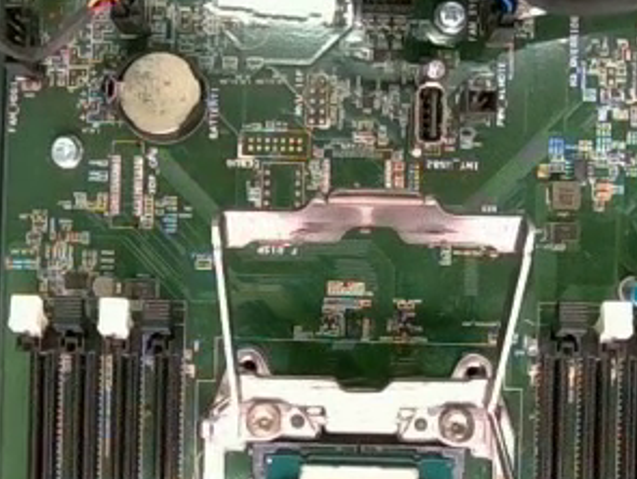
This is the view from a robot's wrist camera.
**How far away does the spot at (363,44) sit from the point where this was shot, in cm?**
21.4 centimeters

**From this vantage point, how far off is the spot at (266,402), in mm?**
204 millimeters

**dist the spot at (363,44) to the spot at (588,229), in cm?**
7.2 centimeters

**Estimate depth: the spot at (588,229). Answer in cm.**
21.0 centimeters

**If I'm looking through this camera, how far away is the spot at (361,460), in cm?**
20.2 centimeters

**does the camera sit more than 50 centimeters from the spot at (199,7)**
no

